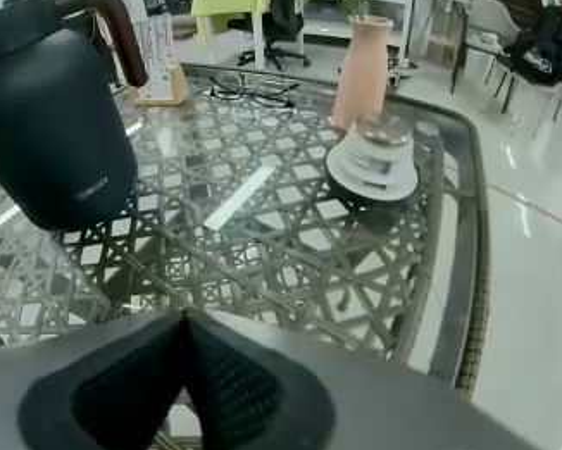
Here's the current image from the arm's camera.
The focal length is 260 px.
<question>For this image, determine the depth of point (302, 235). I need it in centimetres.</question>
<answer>24.0 centimetres</answer>
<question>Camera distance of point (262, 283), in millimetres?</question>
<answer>211 millimetres</answer>
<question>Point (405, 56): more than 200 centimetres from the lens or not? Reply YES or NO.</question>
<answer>YES</answer>
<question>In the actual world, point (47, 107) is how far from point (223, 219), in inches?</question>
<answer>7.0 inches</answer>
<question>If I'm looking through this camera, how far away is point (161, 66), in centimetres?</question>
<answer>33.1 centimetres</answer>
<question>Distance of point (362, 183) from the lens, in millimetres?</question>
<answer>226 millimetres</answer>
